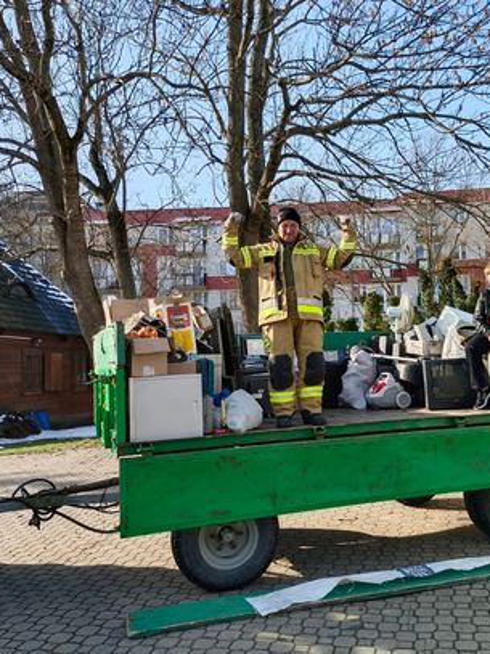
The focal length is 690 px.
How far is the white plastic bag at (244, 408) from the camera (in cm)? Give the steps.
Opposite edges: (242, 389), (242, 433)
Physical size ≈ 31.6 cm
Size in pixels = 433 − 389 = 44 px
Depth = focal length × physical size / size in pixels = 690 × 31.6 / 44 = 495.5 cm
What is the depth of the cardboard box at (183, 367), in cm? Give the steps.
Opposite edges: (167, 368), (196, 367)
Physical size ≈ 19.8 cm
Size in pixels = √((196 − 167)² + (368 − 367)²) = 29 px
Depth = focal length × physical size / size in pixels = 690 × 19.8 / 29 = 471.1 cm
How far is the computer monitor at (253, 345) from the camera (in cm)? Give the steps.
Opposite edges: (241, 345), (264, 345)
Physical size ≈ 23.5 cm
Size in pixels = 264 − 241 = 23 px
Depth = focal length × physical size / size in pixels = 690 × 23.5 / 23 = 705.0 cm
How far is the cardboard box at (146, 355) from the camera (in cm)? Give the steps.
Opposite edges: (128, 349), (169, 349)
Physical size ≈ 27.5 cm
Size in pixels = 169 − 128 = 41 px
Depth = focal length × physical size / size in pixels = 690 × 27.5 / 41 = 462.8 cm
